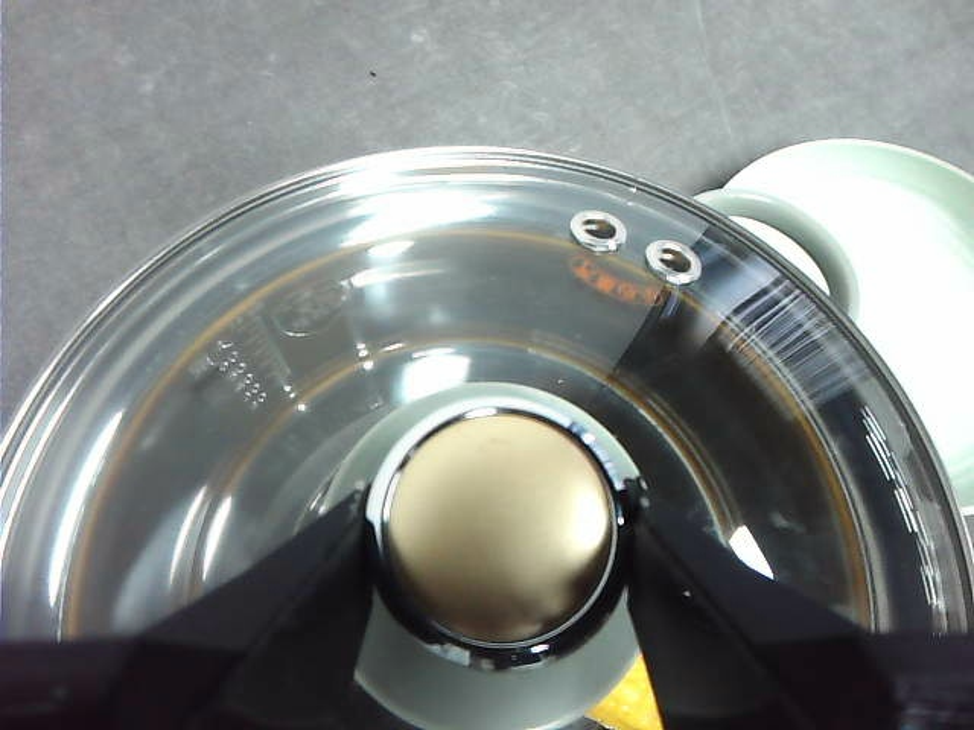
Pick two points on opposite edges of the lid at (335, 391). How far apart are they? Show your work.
True size ~ 21.9 cm
Edges: (32, 394), (897, 388)
Apparent size = sqrt((897 - 32)**2 + (394 - 388)**2) = 865 px
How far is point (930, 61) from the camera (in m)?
0.44
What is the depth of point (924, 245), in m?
0.39
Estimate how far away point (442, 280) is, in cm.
19.6
